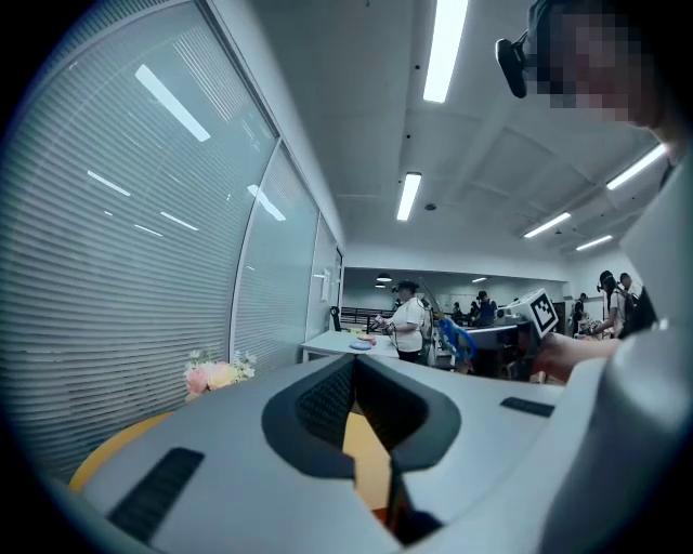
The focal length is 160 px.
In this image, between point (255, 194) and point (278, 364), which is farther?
point (278, 364)

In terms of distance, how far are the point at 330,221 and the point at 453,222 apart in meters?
3.36

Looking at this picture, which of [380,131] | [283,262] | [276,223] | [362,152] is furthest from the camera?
[362,152]

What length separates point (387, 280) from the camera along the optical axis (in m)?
5.20

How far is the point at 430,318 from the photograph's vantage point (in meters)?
1.71

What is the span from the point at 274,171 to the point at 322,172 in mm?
1153

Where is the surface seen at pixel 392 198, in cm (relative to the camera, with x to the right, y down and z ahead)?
(98.3, -173.9, 336.6)

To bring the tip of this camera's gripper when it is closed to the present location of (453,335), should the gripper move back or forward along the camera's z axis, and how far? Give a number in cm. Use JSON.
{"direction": "forward", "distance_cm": 11.8}

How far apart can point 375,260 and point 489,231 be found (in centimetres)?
338.2

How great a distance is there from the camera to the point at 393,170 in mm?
2556

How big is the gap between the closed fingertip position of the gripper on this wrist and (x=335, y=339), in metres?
2.04

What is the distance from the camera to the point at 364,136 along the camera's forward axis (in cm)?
196.2

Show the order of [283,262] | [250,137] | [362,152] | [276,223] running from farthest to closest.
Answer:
[362,152], [283,262], [276,223], [250,137]

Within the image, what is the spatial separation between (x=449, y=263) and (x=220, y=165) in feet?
14.57

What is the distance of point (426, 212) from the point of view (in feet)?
12.47

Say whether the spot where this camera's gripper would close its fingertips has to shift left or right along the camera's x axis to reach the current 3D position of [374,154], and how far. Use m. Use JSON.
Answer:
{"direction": "right", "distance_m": 0.410}

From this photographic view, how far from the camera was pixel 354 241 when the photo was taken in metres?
4.12

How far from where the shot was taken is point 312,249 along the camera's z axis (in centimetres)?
190.8

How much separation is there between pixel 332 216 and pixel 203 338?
255.8cm

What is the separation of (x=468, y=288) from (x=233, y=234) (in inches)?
254.64

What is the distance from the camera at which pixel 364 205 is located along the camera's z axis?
372.1 centimetres

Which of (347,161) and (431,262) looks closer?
(347,161)

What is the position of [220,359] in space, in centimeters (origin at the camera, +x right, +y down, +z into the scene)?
(-64.7, 42.3, 64.9)

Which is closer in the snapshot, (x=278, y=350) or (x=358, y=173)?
(x=278, y=350)

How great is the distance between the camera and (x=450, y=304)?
16.520ft

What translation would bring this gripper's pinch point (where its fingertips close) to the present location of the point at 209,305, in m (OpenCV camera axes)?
(-0.644, 0.081, 0.501)

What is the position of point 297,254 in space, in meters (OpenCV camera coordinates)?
(-0.490, -0.208, 1.519)
